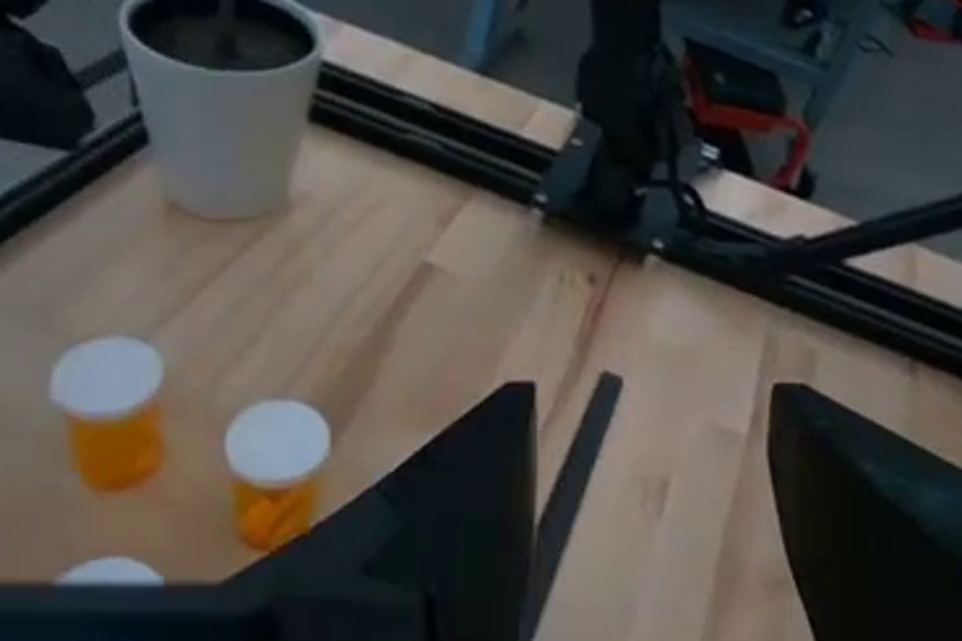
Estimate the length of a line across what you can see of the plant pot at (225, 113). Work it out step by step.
Actual size ≈ 11.4 cm
Edge pixels: (139, 99), (311, 99)
Size in the image = 311 − 139 = 172 px
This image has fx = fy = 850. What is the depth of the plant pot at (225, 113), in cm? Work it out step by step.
Distance = focal length × actual size ÷ size in the image = 850 × 11.4 ÷ 172 = 56.3 cm
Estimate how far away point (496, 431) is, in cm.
8.8
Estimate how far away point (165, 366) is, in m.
0.531
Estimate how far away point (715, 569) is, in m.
0.530
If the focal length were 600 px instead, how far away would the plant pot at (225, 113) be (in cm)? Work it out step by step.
Distance = focal length × actual size ÷ size in the image = 600 × 11.4 ÷ 172 = 39.8 cm
